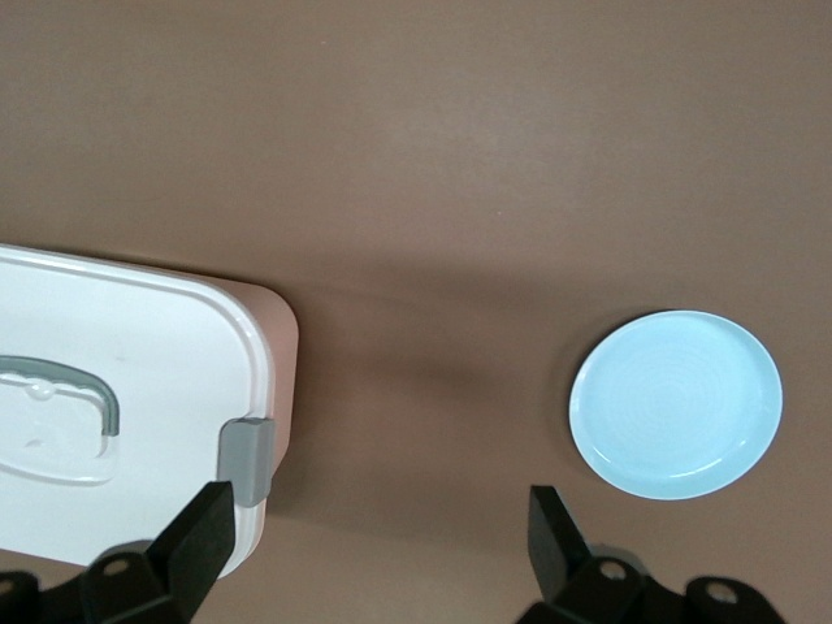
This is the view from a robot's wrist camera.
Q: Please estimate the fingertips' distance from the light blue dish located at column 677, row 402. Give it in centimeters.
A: I estimate 39.7 cm.
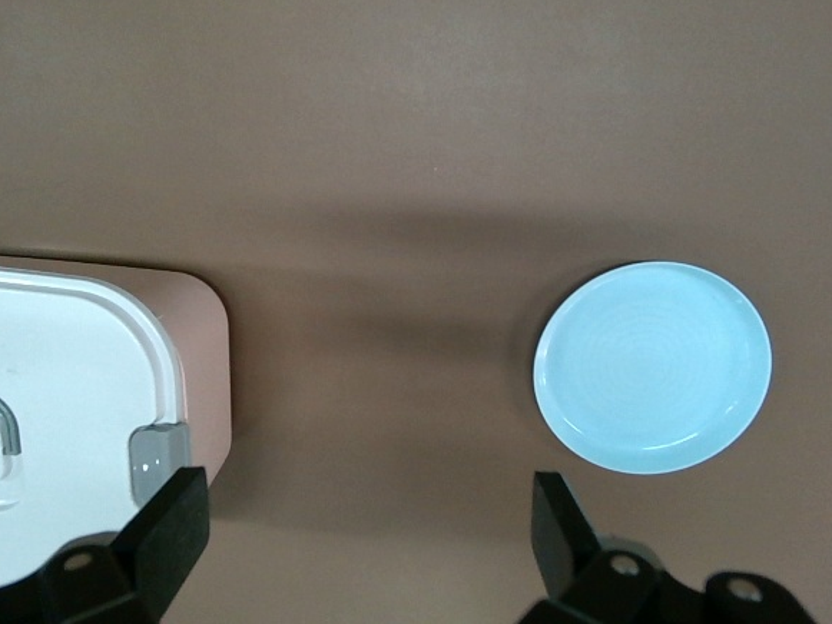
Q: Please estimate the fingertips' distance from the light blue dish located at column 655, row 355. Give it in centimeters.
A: I estimate 36.1 cm.
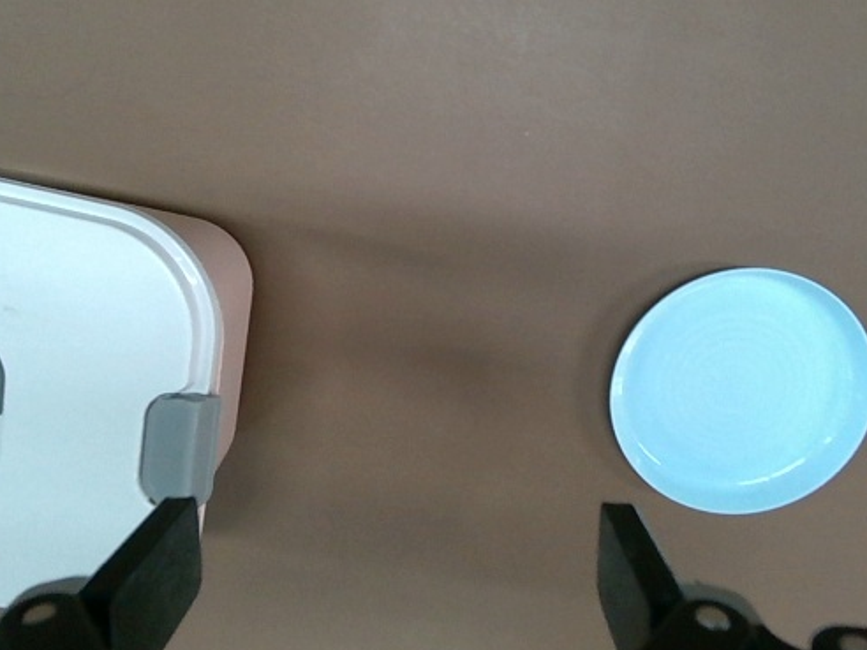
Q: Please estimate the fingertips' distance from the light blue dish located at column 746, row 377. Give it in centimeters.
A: I estimate 39.7 cm.
